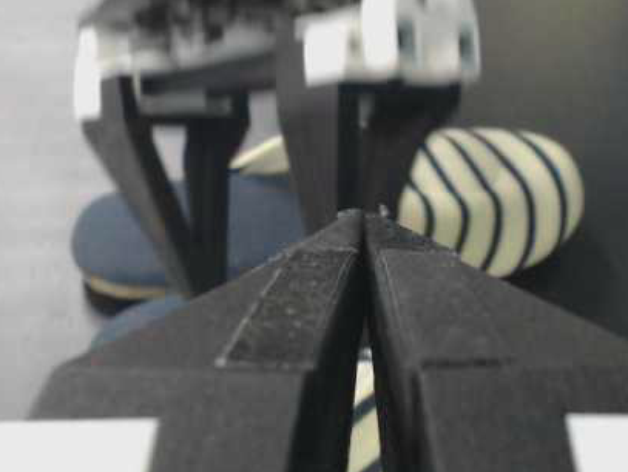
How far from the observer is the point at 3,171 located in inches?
21.85

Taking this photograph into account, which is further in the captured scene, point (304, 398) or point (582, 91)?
point (582, 91)

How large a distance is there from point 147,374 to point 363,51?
5.63 inches

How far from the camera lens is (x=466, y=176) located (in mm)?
422

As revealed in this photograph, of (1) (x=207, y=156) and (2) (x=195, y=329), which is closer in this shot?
(2) (x=195, y=329)

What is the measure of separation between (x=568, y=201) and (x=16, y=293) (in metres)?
0.264

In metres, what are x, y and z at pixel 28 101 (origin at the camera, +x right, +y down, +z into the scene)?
(-0.170, -0.081, 0.605)

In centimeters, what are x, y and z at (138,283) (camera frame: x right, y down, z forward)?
(-8.0, 2.1, 46.1)

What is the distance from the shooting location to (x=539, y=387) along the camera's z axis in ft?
0.301

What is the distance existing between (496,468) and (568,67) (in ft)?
1.898

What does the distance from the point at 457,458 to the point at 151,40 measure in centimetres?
20.2

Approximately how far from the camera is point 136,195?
0.896 ft

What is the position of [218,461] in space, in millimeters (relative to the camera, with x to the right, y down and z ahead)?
(-8, 18, 82)

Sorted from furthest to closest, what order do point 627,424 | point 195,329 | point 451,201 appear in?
point 451,201 → point 195,329 → point 627,424

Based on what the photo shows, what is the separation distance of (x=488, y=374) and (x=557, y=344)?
0.011 meters

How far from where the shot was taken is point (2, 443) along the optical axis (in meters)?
0.083

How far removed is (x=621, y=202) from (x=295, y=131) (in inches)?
13.40

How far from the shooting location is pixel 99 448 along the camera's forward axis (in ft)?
0.274

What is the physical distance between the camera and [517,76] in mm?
619

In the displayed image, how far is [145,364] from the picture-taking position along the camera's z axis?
0.330 feet

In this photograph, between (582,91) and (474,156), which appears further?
(582,91)

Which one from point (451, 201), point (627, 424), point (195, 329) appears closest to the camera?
point (627, 424)

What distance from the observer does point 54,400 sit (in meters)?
0.092
